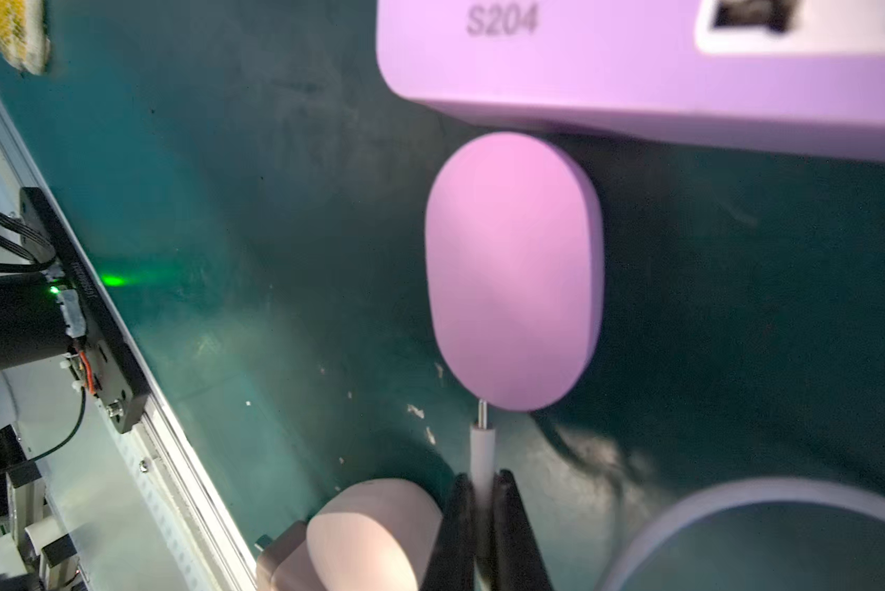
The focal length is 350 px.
- object width the lilac oval case located at x=513, y=233: 1.6 inches.
- the lilac oval case located at x=513, y=233 distance from viewpoint: 3.1 inches.
